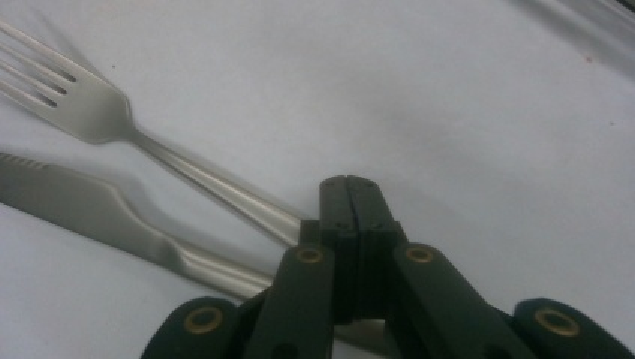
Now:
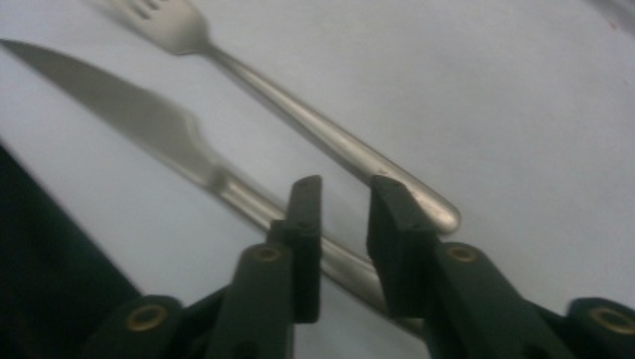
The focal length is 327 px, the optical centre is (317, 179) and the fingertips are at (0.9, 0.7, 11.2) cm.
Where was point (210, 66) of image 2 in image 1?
[136, 153]
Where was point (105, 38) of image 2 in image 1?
[11, 132]
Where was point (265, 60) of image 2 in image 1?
[199, 140]
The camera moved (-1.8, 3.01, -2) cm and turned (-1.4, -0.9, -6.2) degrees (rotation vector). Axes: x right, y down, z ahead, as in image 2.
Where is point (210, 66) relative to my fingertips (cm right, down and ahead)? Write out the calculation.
Same point in image 1: (136, 153)
Lens distortion: small
Without the rotation = (136, 153) rotated by (1.4, 0.9, 6.2) degrees = (146, 126)
Shift in x = 146 − 210 = -64 px
Pixels from centre = 146 − 317 = -171 px
Depth = (focal length × move right − pixels from centre × move ahead) ÷ shift = (327 × (-1.8) − (-171) × (-2)) ÷ (-64) = (-588.6 − 342) ÷ (-64) = -930.6 ÷ (-64) = 14.5 cm
Right of the camera = (x − centre x) × depth ÷ focal length = (210 − 317) × 14.5 ÷ 327 = -4.7 cm
Down from the camera = (y − centre y) × depth ÷ focal length = (66 − 179) × 14.5 ÷ 327 = -5.0 cm
From the fingertips = (right, down, depth) − fingertips = (-4.7, -5.0, 14.5) − (0.9, 0.7, 11.2) = (-5.6, -5.7, 3.3) cm
Between the fingers? no
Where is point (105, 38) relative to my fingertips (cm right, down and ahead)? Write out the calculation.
Same point in image 1: (11, 132)
Lens distortion: small
Without the rotation = (11, 132) rotated by (1.4, 0.9, 6.2) degrees = (26, 92)
Shift in x = 26 − 105 = -79 px
Pixels from centre = 26 − 317 = -291 px
Depth = (focal length × move right − pixels from centre × move ahead) ÷ shift = (327 × (-1.8) − (-291) × (-2)) ÷ (-79) = (-588.6 − 582) ÷ (-79) = -1170.6 ÷ (-79) = 14.8 cm
Right of the camera ≈ -9.7 cm
Down from the camera ≈ -6.5 cm
From the fingertips = (right, down, depth) − fingertips = (-9.7, -6.5, 14.8) − (0.9, 0.7, 11.2) = (-10.6, -7.2, 3.6) cm
Between the fingers? no
